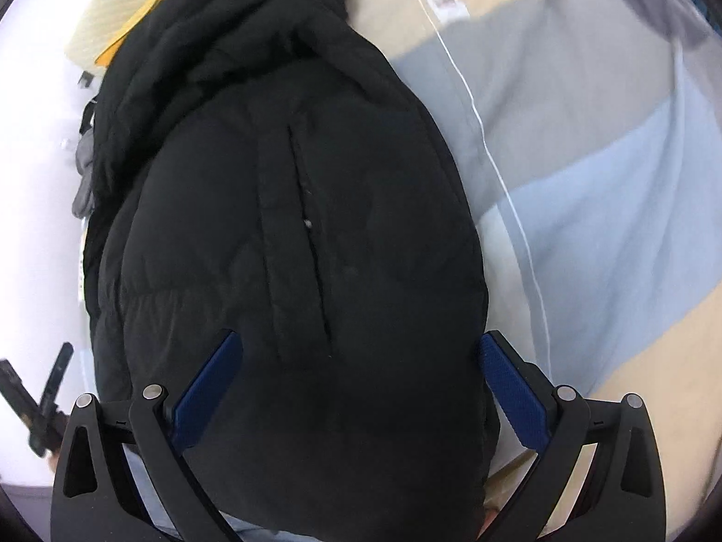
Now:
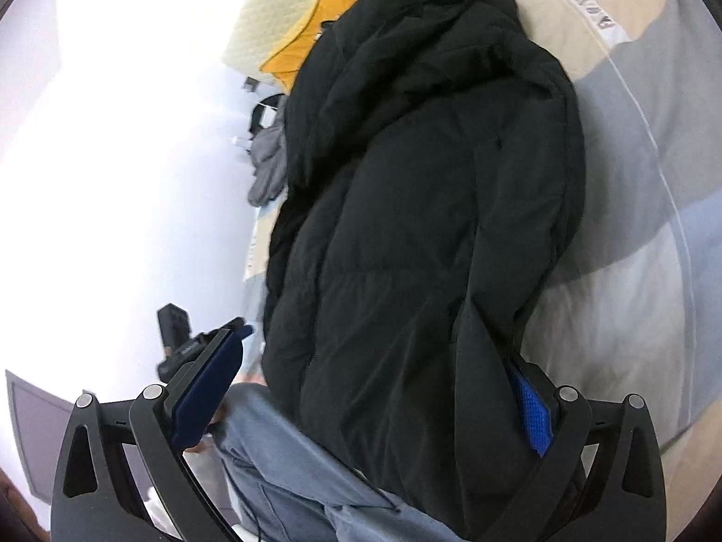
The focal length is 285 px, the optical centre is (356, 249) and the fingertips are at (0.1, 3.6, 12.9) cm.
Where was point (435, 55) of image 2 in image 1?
[234, 39]
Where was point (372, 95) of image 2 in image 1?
[169, 87]
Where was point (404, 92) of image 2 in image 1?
[197, 82]
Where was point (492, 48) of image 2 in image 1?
[295, 29]
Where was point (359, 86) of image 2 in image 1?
[153, 79]
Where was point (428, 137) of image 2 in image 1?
[213, 130]
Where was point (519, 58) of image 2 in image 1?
[326, 38]
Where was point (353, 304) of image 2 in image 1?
[149, 330]
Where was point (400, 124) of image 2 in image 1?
[191, 118]
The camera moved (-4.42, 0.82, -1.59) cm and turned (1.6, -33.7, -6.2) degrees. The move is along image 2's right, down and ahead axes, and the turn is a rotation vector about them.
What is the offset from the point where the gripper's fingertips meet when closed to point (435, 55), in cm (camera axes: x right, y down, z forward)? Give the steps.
Same point in image 1: (234, 39)
Lens distortion: too large to triangulate
Estimated depth ~ 21.9 cm
Right of the camera ~ 7.5 cm
Down from the camera ~ -18.6 cm
From the fingertips = (right, down, depth) - fingertips = (7.5, -18.6, 21.9) - (0.1, 3.6, 12.9) = (7.4, -22.2, 9.0) cm
Between the fingers? no
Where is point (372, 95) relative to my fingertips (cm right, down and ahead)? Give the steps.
Same point in image 1: (169, 87)
Lens distortion: too large to triangulate
Estimated depth ~ 28.3 cm
Right of the camera ~ 1.8 cm
Down from the camera ~ -17.1 cm
From the fingertips = (right, down, depth) - fingertips = (1.8, -17.1, 28.3) - (0.1, 3.6, 12.9) = (1.7, -20.7, 15.4) cm
Between the fingers? no
